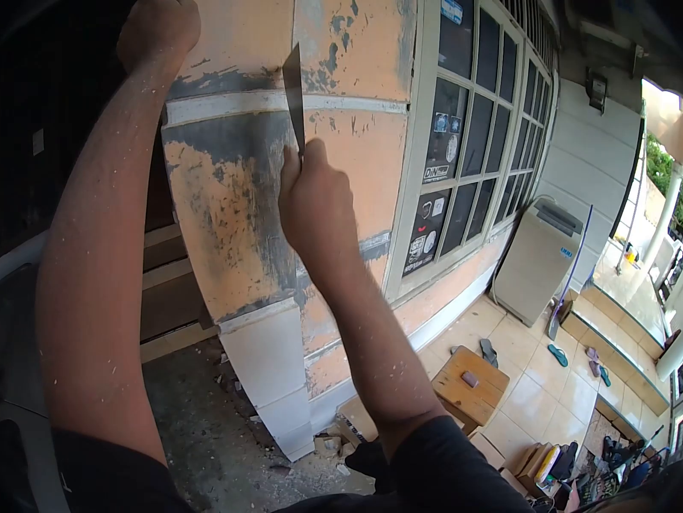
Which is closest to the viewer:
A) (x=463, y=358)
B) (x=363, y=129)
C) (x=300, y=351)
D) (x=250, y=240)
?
(x=250, y=240)

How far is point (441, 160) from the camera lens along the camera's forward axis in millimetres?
700

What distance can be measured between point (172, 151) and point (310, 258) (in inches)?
7.67

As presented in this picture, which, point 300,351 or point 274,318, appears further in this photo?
point 300,351

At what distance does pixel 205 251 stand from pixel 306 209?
6.78 inches

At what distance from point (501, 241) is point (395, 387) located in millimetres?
1737

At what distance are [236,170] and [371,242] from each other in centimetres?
42.3

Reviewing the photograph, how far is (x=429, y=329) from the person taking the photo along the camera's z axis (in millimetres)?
1427

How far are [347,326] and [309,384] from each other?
709 millimetres

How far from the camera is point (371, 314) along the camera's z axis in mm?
248

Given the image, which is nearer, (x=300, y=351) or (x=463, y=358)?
(x=300, y=351)

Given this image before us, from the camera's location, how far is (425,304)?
114.0 cm

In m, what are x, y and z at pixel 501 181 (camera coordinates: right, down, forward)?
(0.796, -0.372, 1.082)

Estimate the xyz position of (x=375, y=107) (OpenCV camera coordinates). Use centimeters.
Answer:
(6.9, -29.8, 46.0)

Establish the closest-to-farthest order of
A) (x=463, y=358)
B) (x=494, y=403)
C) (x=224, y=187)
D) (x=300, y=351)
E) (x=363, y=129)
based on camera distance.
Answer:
(x=224, y=187), (x=363, y=129), (x=300, y=351), (x=494, y=403), (x=463, y=358)

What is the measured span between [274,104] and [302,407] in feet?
2.694

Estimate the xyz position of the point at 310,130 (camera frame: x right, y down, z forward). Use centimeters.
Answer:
(-5.0, -20.4, 38.9)

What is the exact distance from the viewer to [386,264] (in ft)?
2.437

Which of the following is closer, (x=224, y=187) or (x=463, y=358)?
(x=224, y=187)

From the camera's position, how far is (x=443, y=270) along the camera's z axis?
108.4cm

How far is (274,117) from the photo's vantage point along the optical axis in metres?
0.279

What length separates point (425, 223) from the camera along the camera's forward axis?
0.811 metres

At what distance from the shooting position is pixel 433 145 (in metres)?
0.634
